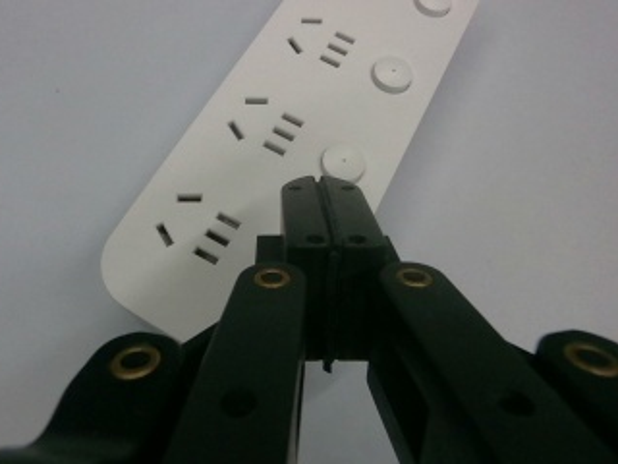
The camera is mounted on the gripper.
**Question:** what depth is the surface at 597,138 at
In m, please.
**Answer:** 0.195 metres

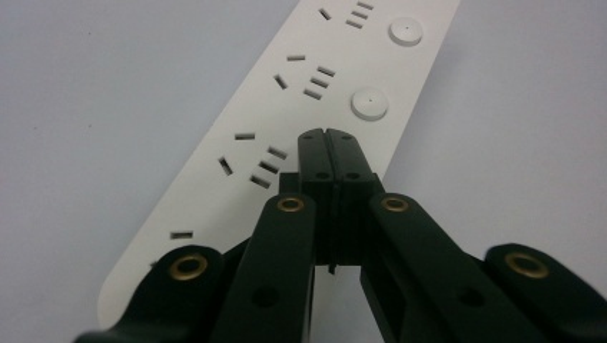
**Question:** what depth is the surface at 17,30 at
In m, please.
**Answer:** 0.179 metres

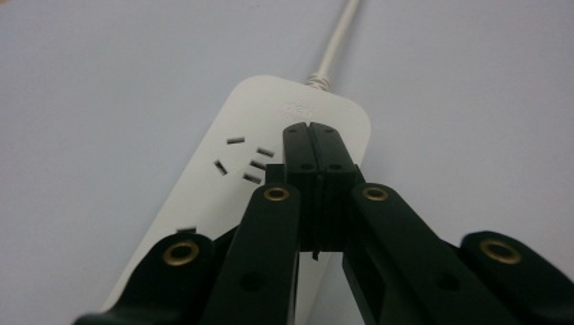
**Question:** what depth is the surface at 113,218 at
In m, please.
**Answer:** 0.147 metres

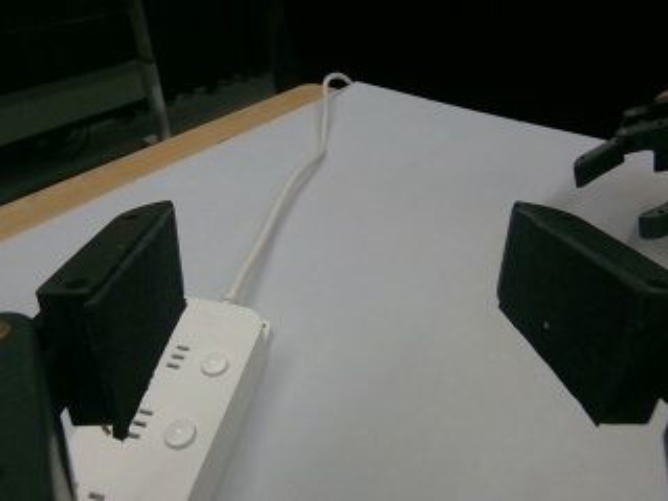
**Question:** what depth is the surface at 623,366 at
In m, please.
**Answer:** 0.077 metres

